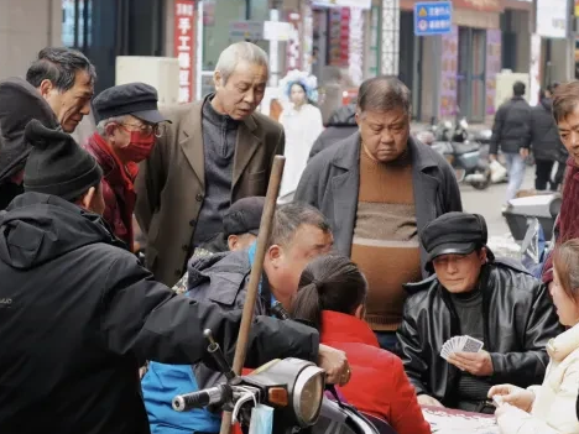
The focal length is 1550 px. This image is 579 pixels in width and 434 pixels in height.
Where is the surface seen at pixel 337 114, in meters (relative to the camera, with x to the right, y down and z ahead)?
(0.31, -0.66, 9.93)

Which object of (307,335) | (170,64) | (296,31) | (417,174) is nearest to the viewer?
(307,335)

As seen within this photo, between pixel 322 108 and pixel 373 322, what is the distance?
2250 cm

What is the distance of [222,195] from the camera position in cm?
769

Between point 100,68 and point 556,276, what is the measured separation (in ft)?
64.5

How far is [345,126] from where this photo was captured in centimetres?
940

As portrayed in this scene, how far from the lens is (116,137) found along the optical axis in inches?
278

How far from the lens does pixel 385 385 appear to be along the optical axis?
4733 millimetres

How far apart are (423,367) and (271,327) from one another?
2.26 m

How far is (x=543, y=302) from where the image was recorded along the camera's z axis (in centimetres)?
616

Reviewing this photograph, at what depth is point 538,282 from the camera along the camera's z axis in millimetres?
6329

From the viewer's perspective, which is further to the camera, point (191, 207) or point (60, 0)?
point (60, 0)

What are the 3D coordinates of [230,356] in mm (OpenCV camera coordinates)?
(-156, 372, 4124)

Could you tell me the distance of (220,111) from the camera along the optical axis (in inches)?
302

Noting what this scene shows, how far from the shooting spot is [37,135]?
15.1 ft

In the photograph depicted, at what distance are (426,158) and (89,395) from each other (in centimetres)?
274

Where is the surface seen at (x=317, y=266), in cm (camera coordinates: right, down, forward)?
(9, 16, 495)

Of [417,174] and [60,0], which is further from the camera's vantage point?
[60,0]

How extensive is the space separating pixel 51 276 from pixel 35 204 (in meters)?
0.25

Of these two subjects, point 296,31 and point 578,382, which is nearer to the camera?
point 578,382

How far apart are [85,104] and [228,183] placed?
3.43 ft

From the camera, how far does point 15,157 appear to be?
234 inches

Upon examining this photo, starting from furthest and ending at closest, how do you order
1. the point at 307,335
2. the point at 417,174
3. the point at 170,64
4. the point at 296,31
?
1. the point at 296,31
2. the point at 170,64
3. the point at 417,174
4. the point at 307,335
